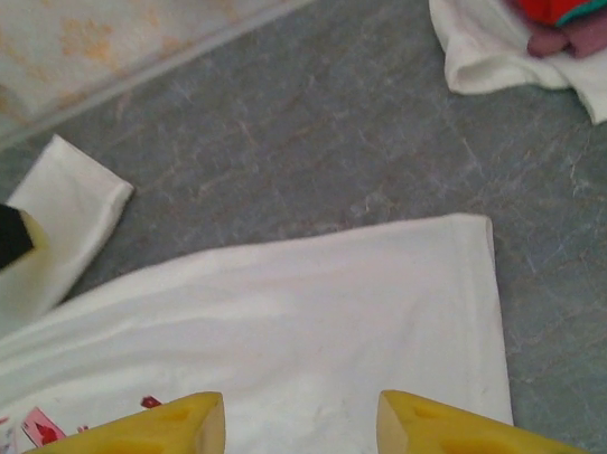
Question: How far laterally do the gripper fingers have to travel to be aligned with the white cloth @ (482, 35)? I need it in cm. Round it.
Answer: 12 cm right

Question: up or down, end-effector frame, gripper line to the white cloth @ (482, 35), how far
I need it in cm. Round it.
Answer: 7 cm up

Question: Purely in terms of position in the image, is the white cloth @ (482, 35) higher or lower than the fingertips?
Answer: higher

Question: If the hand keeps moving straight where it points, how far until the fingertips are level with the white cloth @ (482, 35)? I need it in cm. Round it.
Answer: roughly 25 cm

